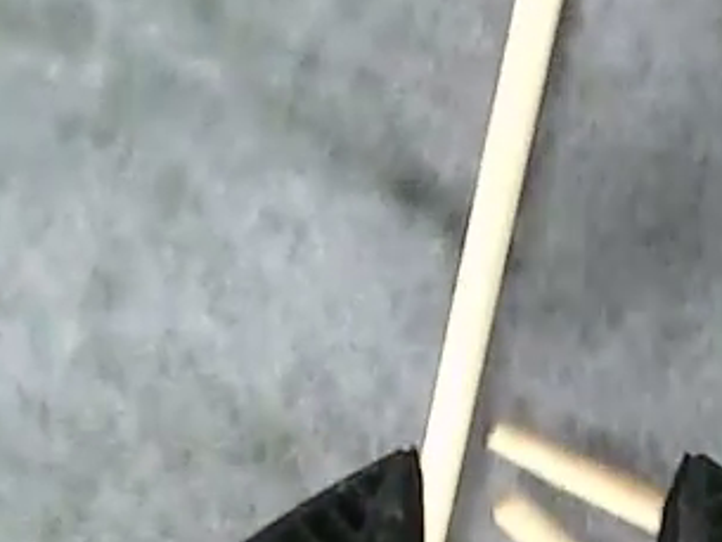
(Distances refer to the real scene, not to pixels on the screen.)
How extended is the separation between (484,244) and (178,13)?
0.158ft

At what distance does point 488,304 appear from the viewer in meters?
0.144

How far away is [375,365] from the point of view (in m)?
0.153

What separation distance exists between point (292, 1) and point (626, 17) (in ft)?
0.137

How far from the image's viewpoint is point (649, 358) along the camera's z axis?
14.8 centimetres

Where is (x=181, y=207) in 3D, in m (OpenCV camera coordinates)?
(-0.024, -0.008, 0.149)

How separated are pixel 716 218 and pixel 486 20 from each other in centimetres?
4.1

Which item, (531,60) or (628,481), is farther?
(628,481)

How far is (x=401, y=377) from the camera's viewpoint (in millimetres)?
153

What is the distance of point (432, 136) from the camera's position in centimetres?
14.1

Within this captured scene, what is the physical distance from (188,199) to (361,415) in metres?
0.039

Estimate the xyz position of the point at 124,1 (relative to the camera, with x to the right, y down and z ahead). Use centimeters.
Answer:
(-2.9, -3.3, 14.0)

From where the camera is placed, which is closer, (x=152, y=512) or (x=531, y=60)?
(x=531, y=60)

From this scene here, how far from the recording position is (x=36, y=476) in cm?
16.7

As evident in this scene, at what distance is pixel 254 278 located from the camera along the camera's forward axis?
15.1 centimetres

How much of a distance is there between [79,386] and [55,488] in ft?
0.059

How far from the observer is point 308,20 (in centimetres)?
13.8

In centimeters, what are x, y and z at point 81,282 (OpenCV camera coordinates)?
(-3.8, 0.2, 15.5)

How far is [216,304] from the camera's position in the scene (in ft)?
0.502

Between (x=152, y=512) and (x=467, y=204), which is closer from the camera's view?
(x=467, y=204)

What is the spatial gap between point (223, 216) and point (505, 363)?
44 mm
